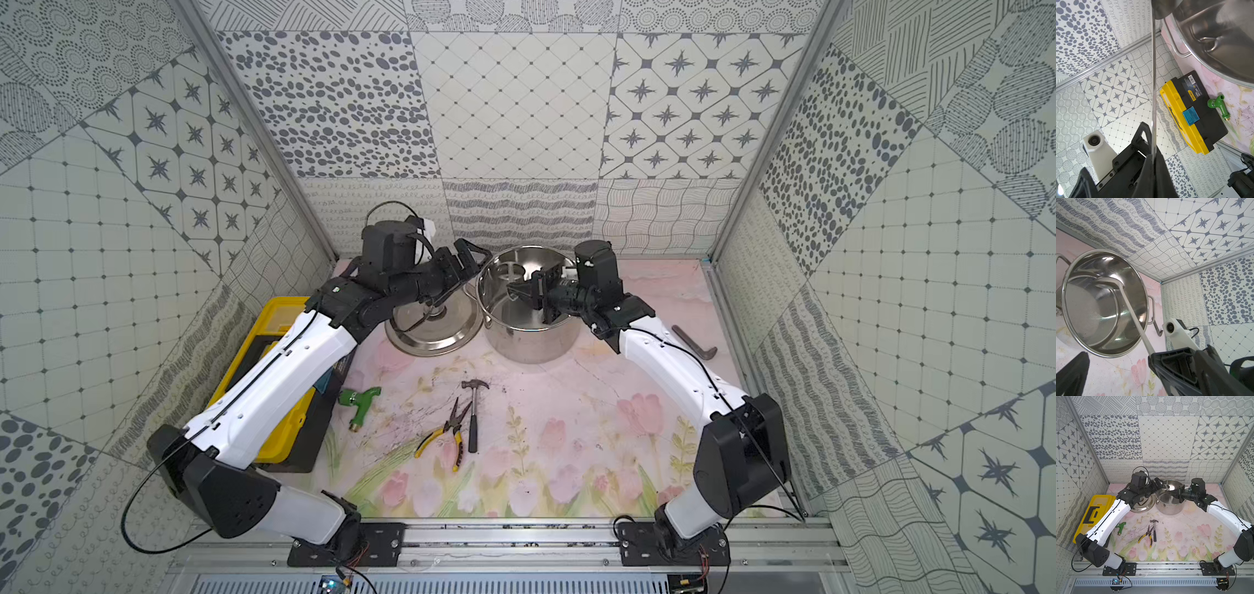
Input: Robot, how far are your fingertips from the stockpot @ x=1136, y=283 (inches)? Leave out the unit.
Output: 12.7
